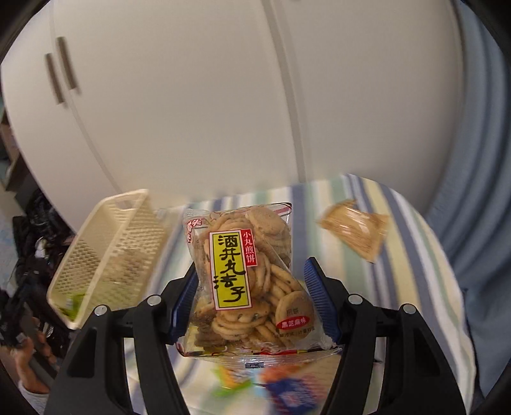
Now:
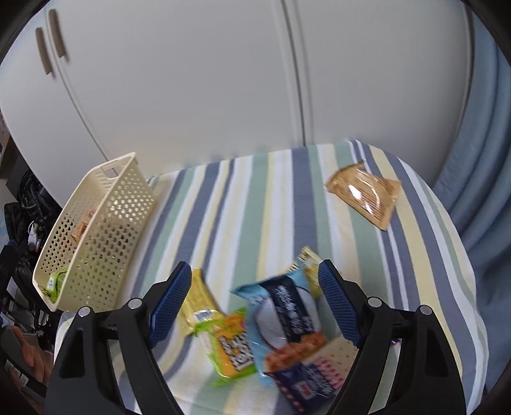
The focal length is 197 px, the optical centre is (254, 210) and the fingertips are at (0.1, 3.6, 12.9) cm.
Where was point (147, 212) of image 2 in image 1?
[158, 243]
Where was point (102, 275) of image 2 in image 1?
[118, 299]
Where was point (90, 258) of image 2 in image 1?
[106, 284]
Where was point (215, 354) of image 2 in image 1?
[219, 370]
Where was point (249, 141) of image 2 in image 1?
[249, 178]
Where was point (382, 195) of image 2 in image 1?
[370, 230]
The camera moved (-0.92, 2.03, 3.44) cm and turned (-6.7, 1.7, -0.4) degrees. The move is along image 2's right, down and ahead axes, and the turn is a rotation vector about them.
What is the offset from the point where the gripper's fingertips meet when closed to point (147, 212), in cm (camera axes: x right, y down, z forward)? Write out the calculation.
Match in image 1: (158, 243)
Lens distortion: too large to triangulate
Estimated depth ≈ 31.4 cm
Right of the camera ≈ -19.2 cm
Down from the camera ≈ 0.3 cm
From the fingertips = (right, down, depth) - fingertips = (-19.2, 0.3, 31.4) - (0.1, 3.6, 12.9) = (-19.3, -3.3, 18.5) cm
If I closed now, would that point be between the fingertips? no
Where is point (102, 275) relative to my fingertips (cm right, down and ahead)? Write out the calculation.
Match in image 1: (118, 299)
Lens distortion: too large to triangulate
Estimated depth ≈ 20.4 cm
Right of the camera ≈ -21.4 cm
Down from the camera ≈ 9.1 cm
From the fingertips = (right, down, depth) - fingertips = (-21.4, 9.1, 20.4) - (0.1, 3.6, 12.9) = (-21.5, 5.5, 7.5) cm
If I closed now, would that point be between the fingertips? no
